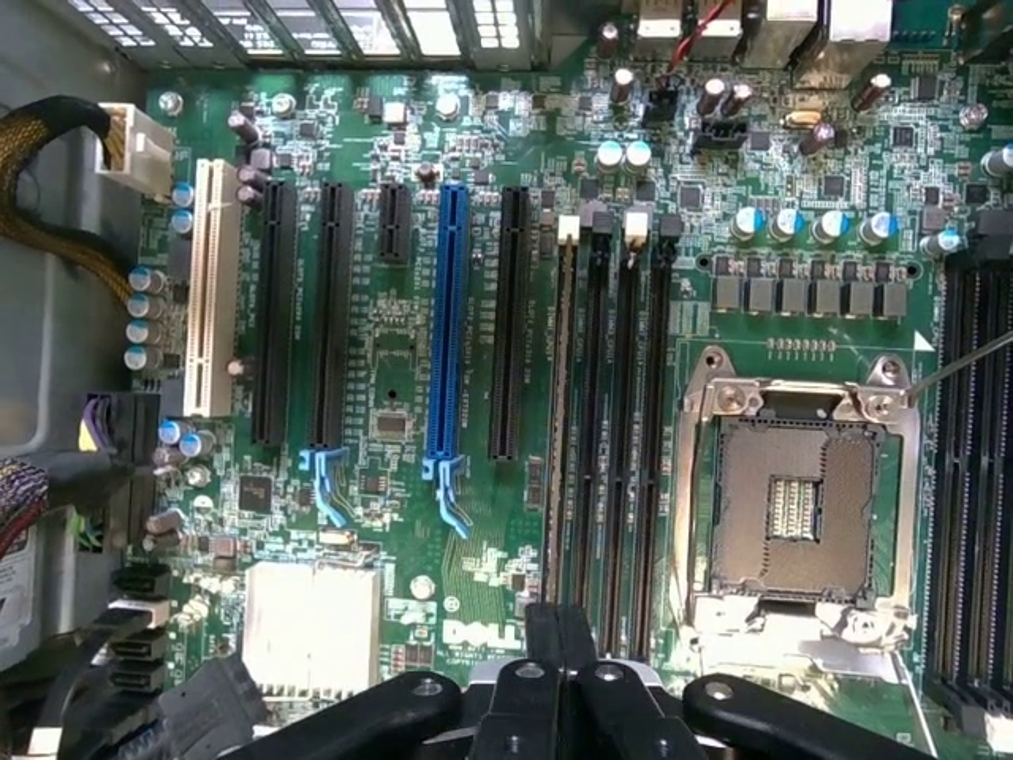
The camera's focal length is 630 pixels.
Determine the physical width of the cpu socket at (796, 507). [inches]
Around 3.0 in, I'd say.
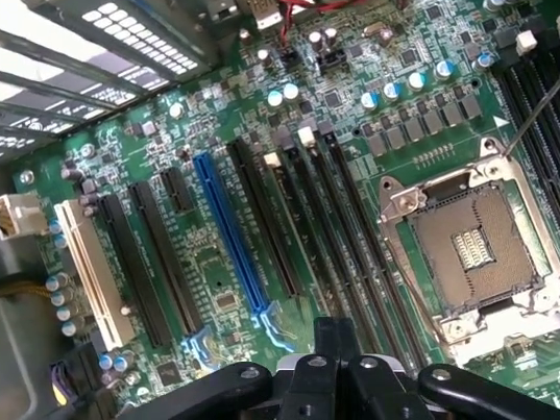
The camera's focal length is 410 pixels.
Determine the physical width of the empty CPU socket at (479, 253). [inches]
Around 1.9 in, I'd say.
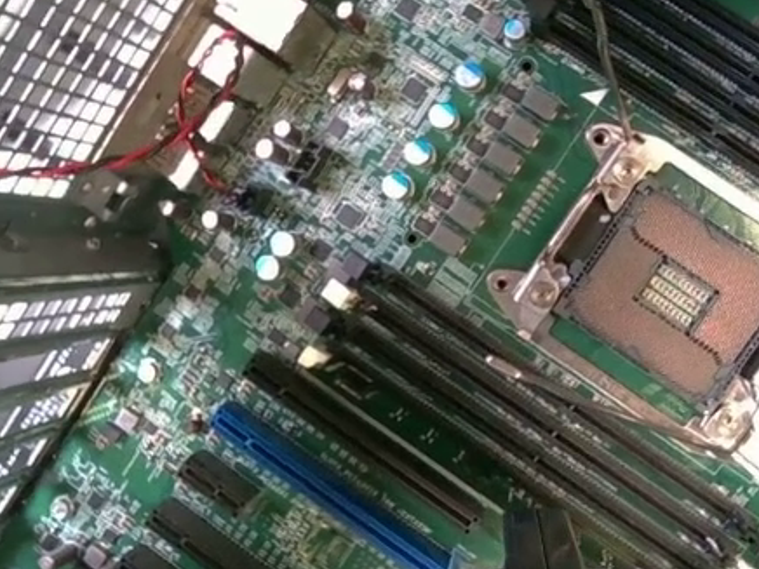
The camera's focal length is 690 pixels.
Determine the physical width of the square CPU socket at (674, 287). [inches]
Around 2.3 in, I'd say.
